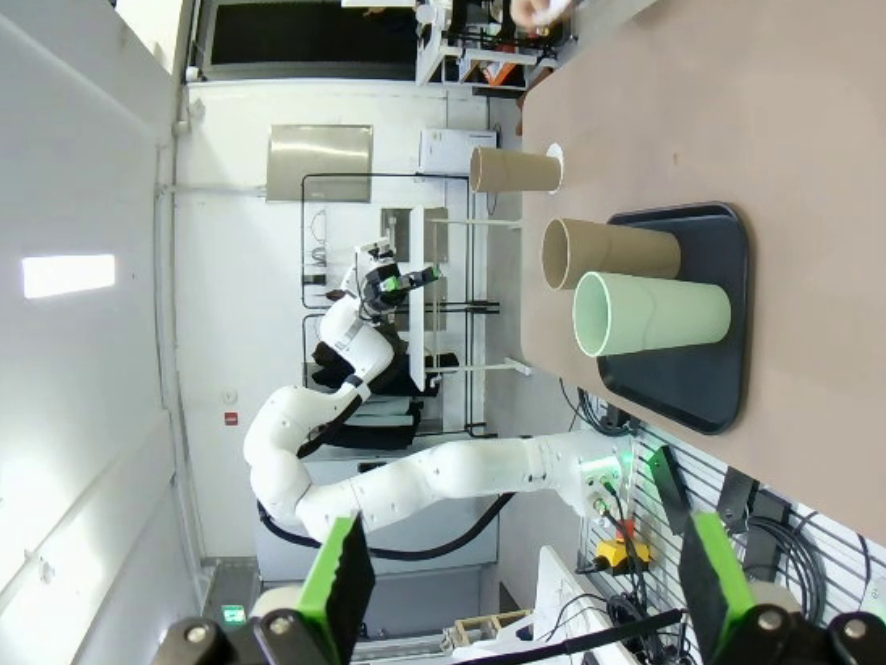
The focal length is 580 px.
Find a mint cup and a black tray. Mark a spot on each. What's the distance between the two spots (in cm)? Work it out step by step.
Mint cup: pixel (624, 313), depth ≈ 55.0 cm
Black tray: pixel (689, 385), depth ≈ 68.4 cm
Offset across the image ≈ 13.9 cm
Depth offset = 68.4 − 55.0 = 13.4 cm
Total distance = √(offset across the image² + depth offset²) = √(13.9² + 13.4²) = 19.3 cm
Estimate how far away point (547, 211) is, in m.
1.119
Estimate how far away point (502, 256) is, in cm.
409.6
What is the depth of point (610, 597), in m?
1.090
